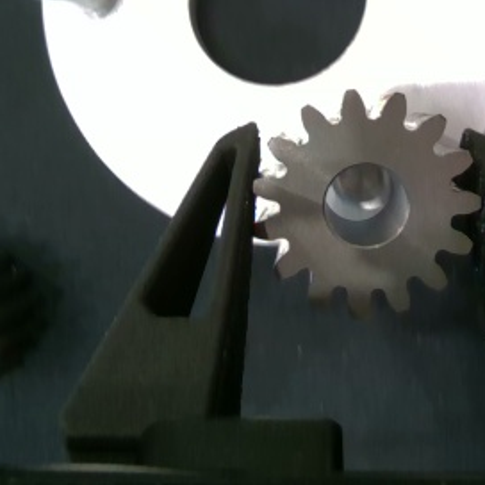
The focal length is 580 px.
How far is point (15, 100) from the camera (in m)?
0.176
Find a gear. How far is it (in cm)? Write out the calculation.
Location: (355, 241)
Edges: (344, 102), (398, 310)
Apparent span = sqrt((398 - 344)**2 + (310 - 102)**2) = 215 px
Physical span ~ 4.0 cm
Depth = focal length * physical span / apparent span = 580 * 4.0 / 215 = 10.8 cm
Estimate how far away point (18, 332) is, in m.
0.169
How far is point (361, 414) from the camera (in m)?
0.172
